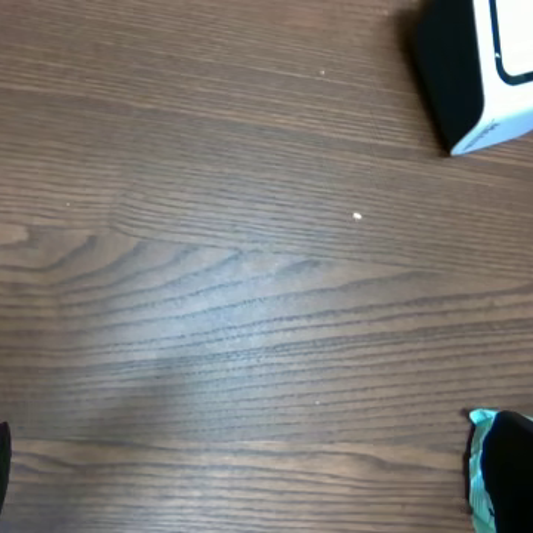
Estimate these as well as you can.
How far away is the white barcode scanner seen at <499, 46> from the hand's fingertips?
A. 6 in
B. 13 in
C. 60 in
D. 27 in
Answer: B
